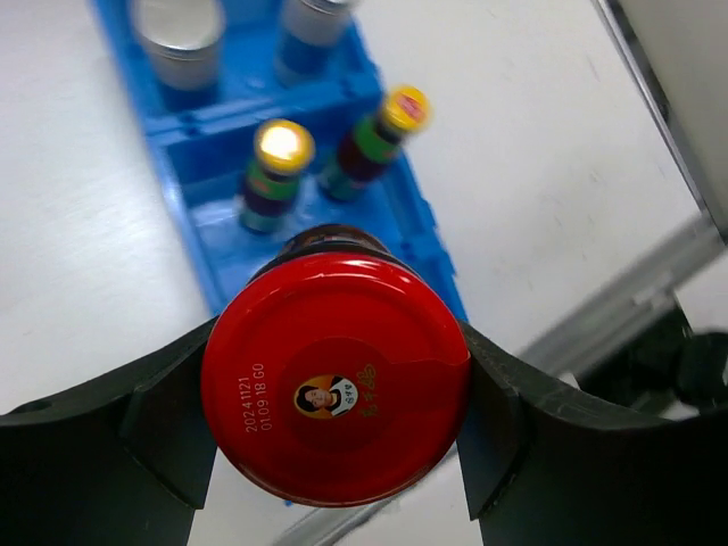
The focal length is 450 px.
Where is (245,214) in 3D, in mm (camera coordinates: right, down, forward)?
(-101, -58, 409)

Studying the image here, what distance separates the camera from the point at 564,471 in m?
0.061

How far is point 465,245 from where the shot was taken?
0.532 meters

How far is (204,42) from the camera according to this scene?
31.3 cm

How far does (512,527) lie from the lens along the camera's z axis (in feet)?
0.276

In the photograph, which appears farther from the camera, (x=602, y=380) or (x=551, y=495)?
(x=602, y=380)

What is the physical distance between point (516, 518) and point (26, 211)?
475mm

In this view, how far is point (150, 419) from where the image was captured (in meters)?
0.089

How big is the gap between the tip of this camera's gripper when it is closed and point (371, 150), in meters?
0.237

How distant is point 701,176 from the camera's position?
66.4 cm

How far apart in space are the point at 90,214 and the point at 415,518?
0.457 metres

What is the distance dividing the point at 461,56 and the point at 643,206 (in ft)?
1.072

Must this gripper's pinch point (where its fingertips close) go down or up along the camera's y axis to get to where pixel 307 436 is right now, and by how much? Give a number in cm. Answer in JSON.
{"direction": "down", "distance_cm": 2.1}

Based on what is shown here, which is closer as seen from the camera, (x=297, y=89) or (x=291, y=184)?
(x=291, y=184)

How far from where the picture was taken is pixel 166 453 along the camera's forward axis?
97 millimetres

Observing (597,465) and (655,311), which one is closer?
(597,465)

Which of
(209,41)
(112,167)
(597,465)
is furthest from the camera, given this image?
(112,167)

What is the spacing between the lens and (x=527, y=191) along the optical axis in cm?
56.2

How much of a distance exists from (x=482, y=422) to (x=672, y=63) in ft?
2.641

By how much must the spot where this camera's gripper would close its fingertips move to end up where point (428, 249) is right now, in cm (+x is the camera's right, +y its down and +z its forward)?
(6.9, -4.1, 24.4)

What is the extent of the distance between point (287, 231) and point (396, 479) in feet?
1.250

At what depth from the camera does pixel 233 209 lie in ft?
1.496

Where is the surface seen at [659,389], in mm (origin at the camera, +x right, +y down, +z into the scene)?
(383, 142, 557)

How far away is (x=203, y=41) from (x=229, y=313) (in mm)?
284

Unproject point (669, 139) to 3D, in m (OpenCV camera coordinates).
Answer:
(0.466, -0.205, 0.656)

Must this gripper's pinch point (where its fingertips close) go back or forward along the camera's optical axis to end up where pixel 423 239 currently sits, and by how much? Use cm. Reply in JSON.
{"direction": "forward", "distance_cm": 24.6}

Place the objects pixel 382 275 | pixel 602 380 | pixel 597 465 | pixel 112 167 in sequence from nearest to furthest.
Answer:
pixel 597 465, pixel 382 275, pixel 112 167, pixel 602 380
